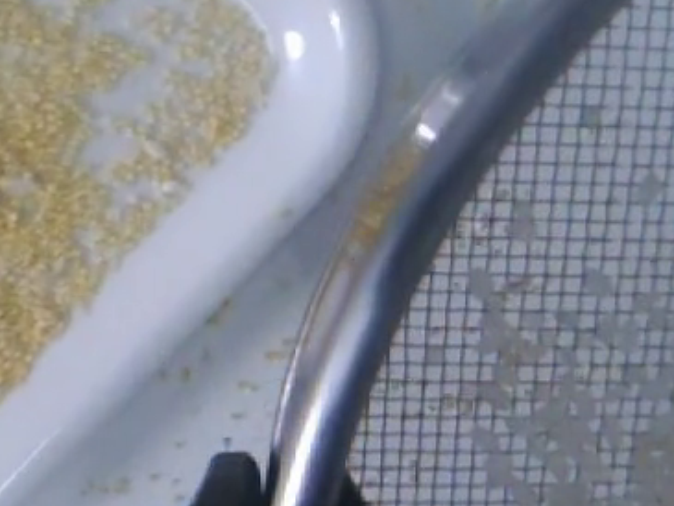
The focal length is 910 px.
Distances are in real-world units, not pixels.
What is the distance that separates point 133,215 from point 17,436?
4.7cm

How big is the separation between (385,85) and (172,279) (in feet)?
0.18

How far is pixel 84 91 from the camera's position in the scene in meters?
0.17

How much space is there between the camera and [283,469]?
90 millimetres

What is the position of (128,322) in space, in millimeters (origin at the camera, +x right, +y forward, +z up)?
(-40, 170, -13)

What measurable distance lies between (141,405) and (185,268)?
0.098ft

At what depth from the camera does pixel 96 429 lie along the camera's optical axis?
176 mm

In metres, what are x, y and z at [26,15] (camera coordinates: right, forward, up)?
(-0.056, 0.162, 0.043)

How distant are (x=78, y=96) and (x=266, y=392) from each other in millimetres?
68

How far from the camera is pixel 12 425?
16.6 cm

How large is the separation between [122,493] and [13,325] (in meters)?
0.04

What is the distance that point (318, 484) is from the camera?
9.0 centimetres

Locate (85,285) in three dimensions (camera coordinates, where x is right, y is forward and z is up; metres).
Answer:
(-0.048, 0.169, -0.006)

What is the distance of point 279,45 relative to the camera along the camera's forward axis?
17.4cm

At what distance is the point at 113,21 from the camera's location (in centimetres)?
16.7

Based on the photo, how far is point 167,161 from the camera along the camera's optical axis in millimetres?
171

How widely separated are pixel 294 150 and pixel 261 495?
0.09 metres

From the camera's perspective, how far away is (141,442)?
179 mm
